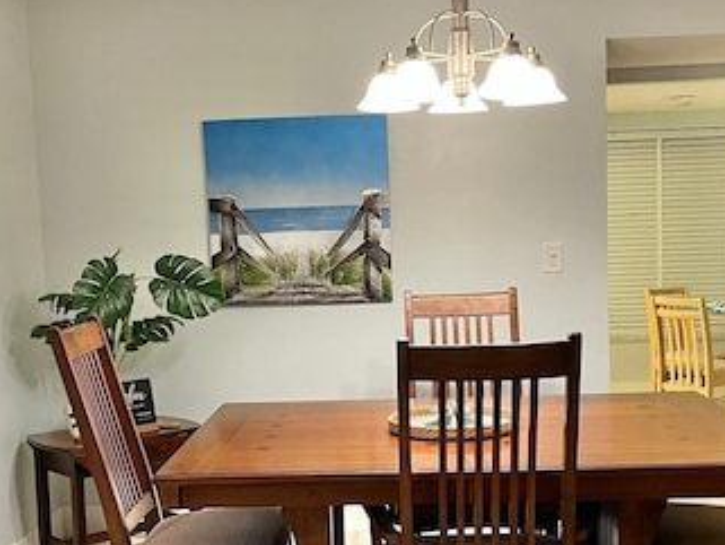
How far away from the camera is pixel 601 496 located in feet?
7.70

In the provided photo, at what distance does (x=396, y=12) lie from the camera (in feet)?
13.4

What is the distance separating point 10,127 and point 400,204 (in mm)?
1537

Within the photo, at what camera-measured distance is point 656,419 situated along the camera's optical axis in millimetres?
2839

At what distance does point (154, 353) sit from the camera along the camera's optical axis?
4218 millimetres

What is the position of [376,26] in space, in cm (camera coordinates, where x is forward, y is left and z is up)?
(409, -5, 96)

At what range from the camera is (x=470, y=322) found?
3719 millimetres

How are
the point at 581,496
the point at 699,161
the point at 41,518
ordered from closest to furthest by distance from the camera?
the point at 581,496 < the point at 41,518 < the point at 699,161

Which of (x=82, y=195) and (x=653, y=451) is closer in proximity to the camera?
(x=653, y=451)

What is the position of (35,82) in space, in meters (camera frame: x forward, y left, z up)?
(4.16, 1.32, 0.76)

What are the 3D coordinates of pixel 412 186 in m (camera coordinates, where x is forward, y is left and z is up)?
(4.12, -0.20, 0.34)

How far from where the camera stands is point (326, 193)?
4102mm

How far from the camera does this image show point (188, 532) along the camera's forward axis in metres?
2.71

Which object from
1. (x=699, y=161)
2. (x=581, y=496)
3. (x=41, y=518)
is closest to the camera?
(x=581, y=496)

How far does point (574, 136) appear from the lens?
408cm

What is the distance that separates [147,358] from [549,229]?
5.70 feet

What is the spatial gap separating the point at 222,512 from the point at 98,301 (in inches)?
44.7

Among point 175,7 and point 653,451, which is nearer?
point 653,451

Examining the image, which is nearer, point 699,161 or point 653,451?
point 653,451

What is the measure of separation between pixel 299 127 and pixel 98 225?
3.02 ft

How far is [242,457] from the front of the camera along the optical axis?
99.7 inches

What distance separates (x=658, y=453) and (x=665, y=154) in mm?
5087

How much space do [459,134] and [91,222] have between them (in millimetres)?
1541
